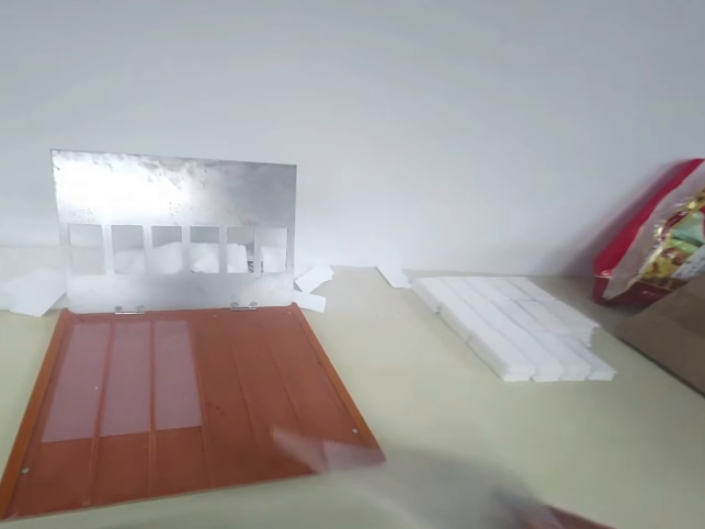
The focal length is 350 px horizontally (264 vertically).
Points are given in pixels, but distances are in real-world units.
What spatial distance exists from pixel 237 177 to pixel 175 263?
0.161 m

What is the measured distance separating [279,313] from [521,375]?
12.50 inches

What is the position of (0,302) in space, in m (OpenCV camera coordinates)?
(-0.410, 0.053, 0.305)

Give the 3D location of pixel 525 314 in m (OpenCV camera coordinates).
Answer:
(0.249, 0.105, 0.622)

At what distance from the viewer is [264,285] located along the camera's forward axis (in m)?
0.450

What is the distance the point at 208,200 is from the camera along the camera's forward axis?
0.408 meters

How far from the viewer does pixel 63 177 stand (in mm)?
322

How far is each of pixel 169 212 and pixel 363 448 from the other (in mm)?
388

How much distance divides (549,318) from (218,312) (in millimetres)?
498

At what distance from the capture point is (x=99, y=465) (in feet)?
0.663

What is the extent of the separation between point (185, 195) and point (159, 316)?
0.658 feet

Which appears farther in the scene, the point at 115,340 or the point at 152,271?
the point at 152,271

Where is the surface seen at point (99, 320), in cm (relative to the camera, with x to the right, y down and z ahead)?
(-29.4, 8.4, 33.8)

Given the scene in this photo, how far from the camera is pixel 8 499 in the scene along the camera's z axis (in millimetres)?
156

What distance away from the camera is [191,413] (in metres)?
0.274

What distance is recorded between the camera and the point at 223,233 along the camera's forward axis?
0.416 m

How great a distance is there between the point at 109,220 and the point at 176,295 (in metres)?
0.142

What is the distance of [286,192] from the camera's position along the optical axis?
1.508ft

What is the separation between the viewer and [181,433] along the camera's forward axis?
0.253m
